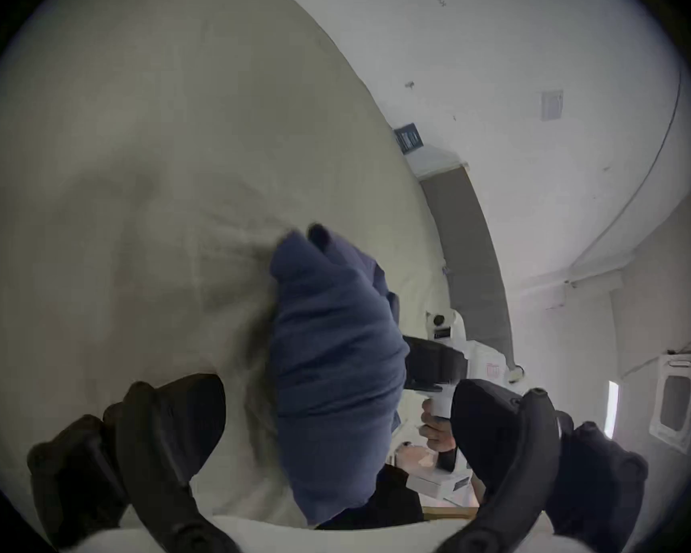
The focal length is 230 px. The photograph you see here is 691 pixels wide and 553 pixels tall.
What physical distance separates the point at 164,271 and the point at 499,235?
254.0cm

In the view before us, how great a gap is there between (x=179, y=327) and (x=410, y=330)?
0.395m

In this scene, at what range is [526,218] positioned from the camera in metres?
1.698

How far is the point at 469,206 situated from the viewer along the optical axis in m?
1.045

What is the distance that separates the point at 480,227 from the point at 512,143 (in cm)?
65.5

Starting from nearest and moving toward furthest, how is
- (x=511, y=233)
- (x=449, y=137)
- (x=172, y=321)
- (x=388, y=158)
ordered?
(x=172, y=321) < (x=388, y=158) < (x=449, y=137) < (x=511, y=233)

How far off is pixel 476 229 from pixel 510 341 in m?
0.557

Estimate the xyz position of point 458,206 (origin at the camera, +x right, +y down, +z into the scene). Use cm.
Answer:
(59.5, -36.6, 107.2)

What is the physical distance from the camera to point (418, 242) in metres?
0.645

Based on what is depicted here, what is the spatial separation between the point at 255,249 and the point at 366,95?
2.486ft

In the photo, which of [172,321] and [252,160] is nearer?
[172,321]

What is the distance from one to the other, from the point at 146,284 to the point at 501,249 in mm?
2439

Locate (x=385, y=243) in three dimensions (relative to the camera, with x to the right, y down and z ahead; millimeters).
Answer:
(62, -52, 351)

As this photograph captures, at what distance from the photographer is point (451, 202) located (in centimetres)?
109.7

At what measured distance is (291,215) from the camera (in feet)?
0.514

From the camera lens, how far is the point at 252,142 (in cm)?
12.9

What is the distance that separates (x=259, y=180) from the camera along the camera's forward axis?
132 millimetres

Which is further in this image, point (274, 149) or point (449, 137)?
point (449, 137)

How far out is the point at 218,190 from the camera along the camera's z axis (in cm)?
10.3

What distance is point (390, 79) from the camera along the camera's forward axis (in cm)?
72.5

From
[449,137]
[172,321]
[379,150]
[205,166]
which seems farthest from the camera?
[449,137]

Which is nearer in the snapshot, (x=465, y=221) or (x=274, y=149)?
(x=274, y=149)

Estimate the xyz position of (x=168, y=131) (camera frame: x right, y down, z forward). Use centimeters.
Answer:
(-8.8, -7.3, 7.5)
